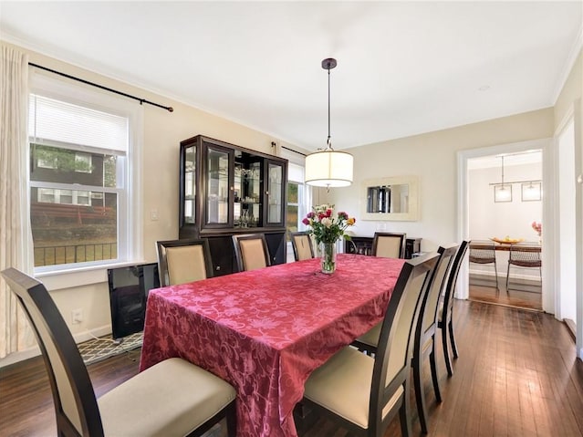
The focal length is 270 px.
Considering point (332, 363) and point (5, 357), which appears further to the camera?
point (5, 357)

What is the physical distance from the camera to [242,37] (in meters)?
2.09

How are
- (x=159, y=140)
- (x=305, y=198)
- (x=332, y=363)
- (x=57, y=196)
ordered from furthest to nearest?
(x=305, y=198) > (x=159, y=140) > (x=57, y=196) > (x=332, y=363)

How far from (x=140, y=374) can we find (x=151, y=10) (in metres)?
2.23

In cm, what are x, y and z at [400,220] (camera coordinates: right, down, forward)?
(187, 3, 457)

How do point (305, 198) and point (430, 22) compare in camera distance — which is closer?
point (430, 22)

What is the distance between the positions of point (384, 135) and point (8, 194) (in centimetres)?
469

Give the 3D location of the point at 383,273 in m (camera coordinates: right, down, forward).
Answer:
(0.75, 0.45, 2.16)

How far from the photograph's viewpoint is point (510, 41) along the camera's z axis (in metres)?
2.12

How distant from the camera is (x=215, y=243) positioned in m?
3.09

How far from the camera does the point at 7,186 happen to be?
202 centimetres

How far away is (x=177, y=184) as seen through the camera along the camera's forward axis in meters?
3.16

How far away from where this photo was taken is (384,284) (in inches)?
71.6

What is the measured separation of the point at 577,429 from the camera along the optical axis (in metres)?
1.49

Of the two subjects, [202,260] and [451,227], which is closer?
[202,260]

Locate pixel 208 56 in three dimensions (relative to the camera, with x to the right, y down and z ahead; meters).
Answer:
(-0.73, -1.43, 2.33)

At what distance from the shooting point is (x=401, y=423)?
1.24 meters

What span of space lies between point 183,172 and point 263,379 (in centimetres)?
267

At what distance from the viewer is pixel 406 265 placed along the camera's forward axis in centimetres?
100

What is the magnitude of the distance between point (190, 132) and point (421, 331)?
3.17 metres

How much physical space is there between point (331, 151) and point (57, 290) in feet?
8.84

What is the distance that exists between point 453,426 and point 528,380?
0.90 meters

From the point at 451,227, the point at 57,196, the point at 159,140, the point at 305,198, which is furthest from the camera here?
the point at 305,198
